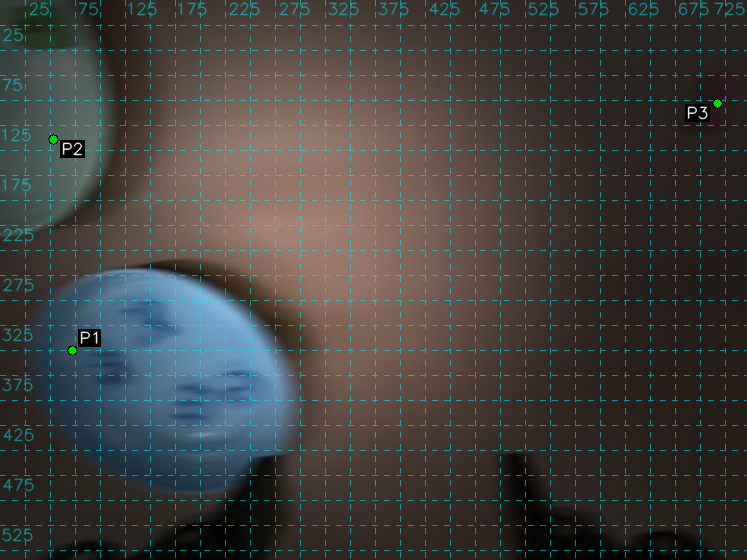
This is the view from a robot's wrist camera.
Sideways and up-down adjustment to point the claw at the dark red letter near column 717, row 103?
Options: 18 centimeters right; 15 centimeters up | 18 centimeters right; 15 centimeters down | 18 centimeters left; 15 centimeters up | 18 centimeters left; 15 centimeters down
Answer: 18 centimeters right; 15 centimeters up
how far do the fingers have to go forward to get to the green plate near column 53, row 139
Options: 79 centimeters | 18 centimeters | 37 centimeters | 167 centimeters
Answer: 18 centimeters
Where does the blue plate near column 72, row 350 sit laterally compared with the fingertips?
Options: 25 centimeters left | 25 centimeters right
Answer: 25 centimeters left
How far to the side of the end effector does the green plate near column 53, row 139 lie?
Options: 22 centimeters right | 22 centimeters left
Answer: 22 centimeters left
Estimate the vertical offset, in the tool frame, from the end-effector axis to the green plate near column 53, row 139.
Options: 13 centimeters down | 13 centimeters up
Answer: 13 centimeters up
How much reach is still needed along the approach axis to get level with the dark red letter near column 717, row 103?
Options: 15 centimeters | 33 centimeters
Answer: 15 centimeters
